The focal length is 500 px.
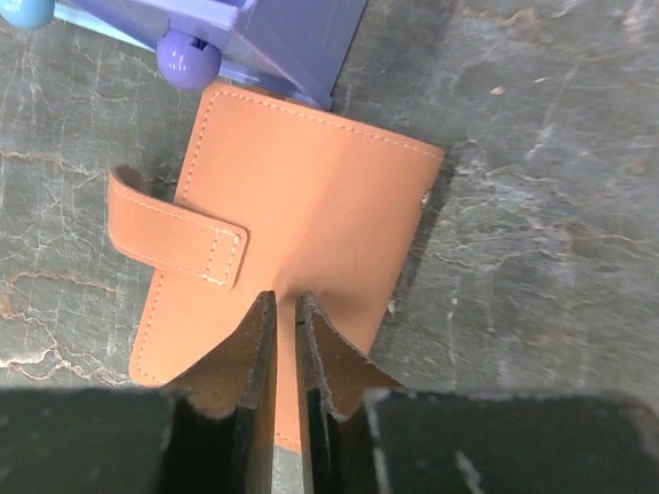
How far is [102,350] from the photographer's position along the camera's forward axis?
20.2cm

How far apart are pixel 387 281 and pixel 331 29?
0.078 meters

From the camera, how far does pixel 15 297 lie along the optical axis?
0.714 ft

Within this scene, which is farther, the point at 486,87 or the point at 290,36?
the point at 486,87

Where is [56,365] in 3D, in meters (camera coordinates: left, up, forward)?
(0.121, -0.053, 0.210)

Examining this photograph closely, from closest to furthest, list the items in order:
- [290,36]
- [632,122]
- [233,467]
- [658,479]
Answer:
[658,479] → [233,467] → [290,36] → [632,122]

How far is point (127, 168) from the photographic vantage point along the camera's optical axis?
18.8cm

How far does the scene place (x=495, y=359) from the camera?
0.157m

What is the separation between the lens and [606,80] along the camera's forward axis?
147mm

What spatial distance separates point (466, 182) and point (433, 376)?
0.063 metres

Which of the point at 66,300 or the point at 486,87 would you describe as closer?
the point at 486,87

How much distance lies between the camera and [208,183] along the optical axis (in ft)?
0.507

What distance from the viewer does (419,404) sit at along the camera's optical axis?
3.5 cm

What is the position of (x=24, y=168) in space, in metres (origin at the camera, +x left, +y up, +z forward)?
(0.140, 0.036, 0.215)

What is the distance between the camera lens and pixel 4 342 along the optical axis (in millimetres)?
220

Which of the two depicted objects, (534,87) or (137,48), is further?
(137,48)

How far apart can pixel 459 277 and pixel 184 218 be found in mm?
89

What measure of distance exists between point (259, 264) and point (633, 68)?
0.400 ft

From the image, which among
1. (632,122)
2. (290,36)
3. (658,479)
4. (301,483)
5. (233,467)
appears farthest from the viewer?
(301,483)

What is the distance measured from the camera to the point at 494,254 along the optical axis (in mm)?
156

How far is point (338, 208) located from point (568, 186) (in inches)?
2.67

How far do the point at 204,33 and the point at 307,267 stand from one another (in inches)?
2.83

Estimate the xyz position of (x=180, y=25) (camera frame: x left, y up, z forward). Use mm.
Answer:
(38, 56, 122)
